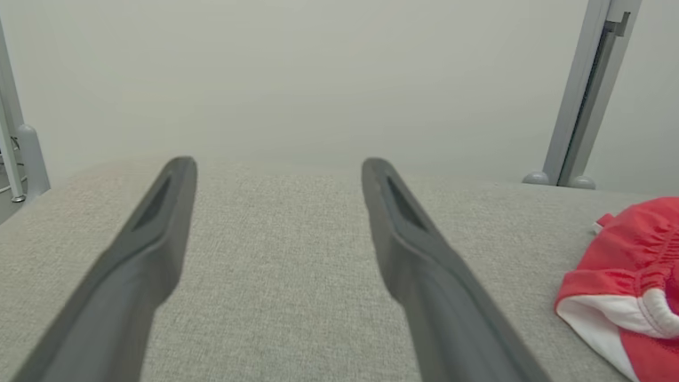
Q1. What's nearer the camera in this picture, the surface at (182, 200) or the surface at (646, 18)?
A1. surface at (182, 200)

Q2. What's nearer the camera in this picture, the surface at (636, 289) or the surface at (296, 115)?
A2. surface at (636, 289)

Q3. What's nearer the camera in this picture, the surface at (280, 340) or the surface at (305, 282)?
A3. surface at (280, 340)

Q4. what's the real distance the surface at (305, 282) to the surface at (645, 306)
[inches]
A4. 7.7

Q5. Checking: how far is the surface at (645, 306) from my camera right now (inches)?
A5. 10.2

